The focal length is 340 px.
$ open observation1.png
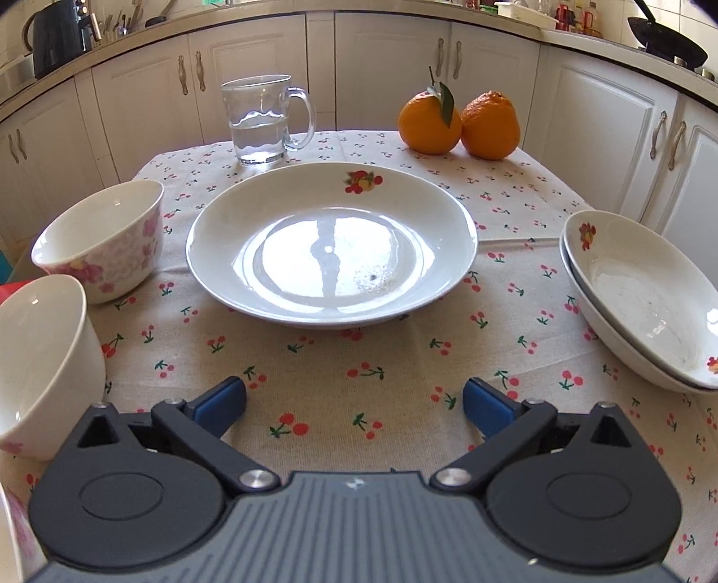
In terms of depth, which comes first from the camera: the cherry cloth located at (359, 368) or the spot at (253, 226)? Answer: The cherry cloth located at (359, 368)
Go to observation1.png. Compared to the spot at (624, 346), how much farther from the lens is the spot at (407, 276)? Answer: 3.0 inches
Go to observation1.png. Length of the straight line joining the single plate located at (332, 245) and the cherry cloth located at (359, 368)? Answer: 4.1 inches
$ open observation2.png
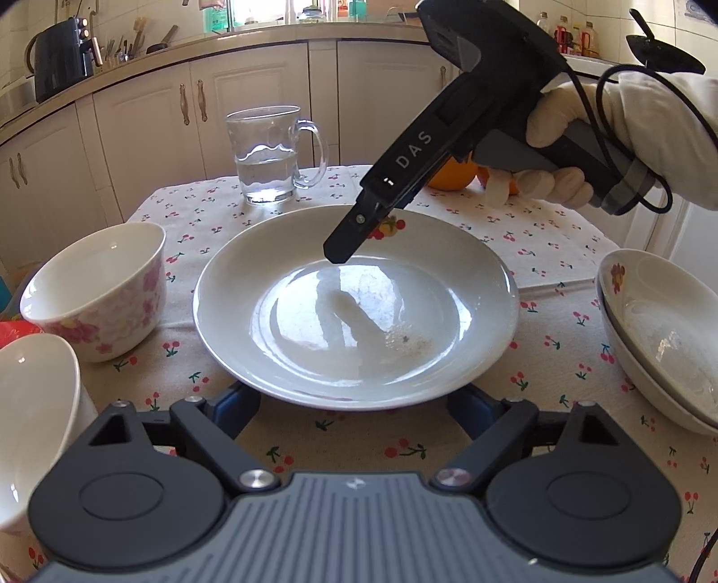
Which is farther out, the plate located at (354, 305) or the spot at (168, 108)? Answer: The spot at (168, 108)
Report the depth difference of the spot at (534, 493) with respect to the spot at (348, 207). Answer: -7.0 inches
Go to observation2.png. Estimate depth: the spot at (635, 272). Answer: 8.2 inches
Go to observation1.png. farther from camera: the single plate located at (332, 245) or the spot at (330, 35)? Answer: The spot at (330, 35)
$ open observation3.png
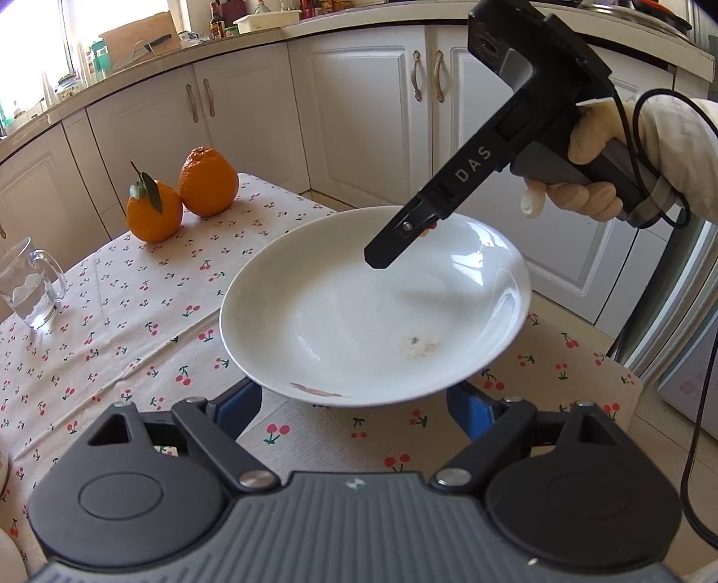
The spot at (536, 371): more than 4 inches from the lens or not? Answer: Yes
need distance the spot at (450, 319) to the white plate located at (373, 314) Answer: 1.7 inches
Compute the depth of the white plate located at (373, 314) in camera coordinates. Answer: 7.2 inches
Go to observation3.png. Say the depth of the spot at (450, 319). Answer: 6.6 inches
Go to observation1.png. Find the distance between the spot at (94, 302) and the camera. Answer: 6.9 inches
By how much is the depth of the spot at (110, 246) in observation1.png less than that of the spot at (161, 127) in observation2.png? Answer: 27.3 inches
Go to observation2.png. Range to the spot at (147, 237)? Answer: 7.6 inches
